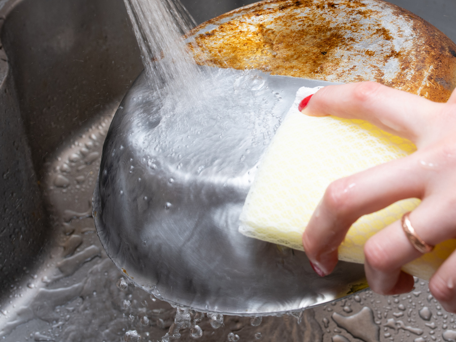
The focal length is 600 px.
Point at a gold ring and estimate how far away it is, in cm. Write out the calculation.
Pixel: (414, 236)
Edge pixels: (402, 215), (426, 252)
Span in the image = √((426 − 402)² + (252 − 215)²) = 44 px
Real span ≈ 1.9 cm
Depth = focal length × real span / span in the image = 600 × 1.9 / 44 = 25.9 cm
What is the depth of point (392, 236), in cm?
26.1
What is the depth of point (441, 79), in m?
0.382
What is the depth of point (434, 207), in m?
0.254
